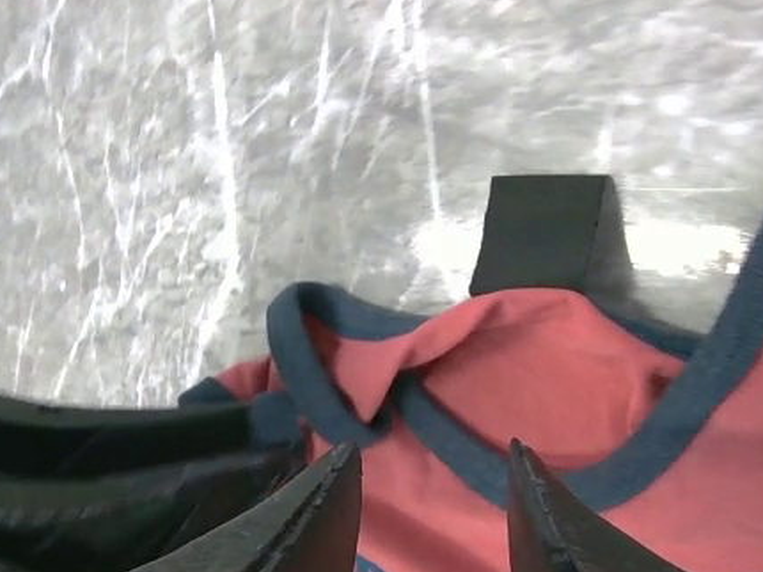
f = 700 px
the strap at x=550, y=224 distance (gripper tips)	10 cm
